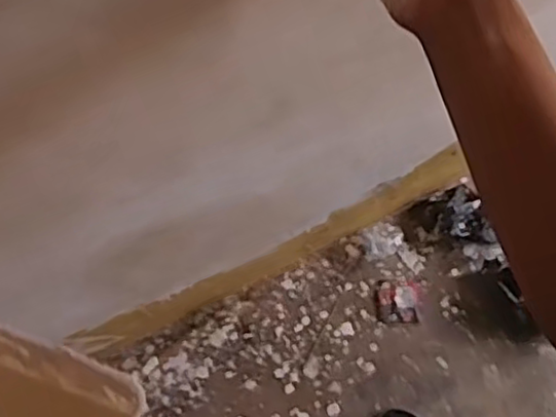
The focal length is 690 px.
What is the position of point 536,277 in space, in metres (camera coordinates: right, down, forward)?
(0.158, 0.042, 0.422)

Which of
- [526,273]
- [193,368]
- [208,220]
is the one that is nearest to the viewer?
[526,273]

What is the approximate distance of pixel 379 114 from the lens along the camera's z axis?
0.893 meters

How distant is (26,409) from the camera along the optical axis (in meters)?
0.517

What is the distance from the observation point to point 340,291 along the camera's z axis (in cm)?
147.2

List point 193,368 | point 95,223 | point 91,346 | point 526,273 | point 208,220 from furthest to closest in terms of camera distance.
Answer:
point 193,368
point 91,346
point 208,220
point 95,223
point 526,273

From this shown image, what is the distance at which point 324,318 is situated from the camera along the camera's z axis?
145.3 cm

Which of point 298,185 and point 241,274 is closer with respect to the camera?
point 298,185

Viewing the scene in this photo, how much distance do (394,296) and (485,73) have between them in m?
1.088

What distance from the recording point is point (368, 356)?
1422 mm

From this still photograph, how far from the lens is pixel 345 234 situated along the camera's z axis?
4.895 feet

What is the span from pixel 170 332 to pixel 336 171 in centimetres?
57.2

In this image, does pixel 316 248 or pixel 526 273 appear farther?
pixel 316 248

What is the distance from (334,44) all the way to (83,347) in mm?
798

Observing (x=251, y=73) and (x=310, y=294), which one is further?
(x=310, y=294)

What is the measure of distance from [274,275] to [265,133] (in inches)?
25.16

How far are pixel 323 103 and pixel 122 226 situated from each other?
325 mm

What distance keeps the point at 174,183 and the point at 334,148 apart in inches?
9.12

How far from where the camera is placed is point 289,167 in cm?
99.2

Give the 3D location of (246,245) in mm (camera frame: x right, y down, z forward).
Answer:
(-58, 68, 1239)

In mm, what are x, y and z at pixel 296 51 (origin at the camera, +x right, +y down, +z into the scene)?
(20, -169, 742)

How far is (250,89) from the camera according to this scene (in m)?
0.776

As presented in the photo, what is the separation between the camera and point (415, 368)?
141.4 centimetres
